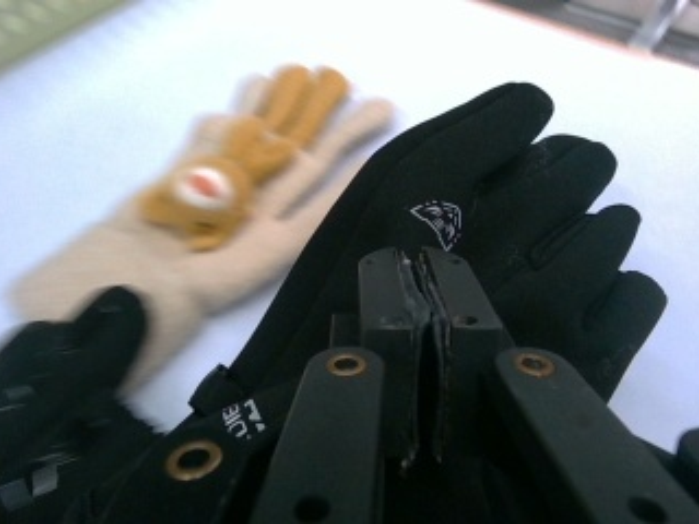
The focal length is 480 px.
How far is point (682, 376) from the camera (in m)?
0.181
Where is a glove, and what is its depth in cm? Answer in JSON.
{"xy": [199, 239], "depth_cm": 20.4}
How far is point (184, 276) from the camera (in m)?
0.194
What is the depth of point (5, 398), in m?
0.156
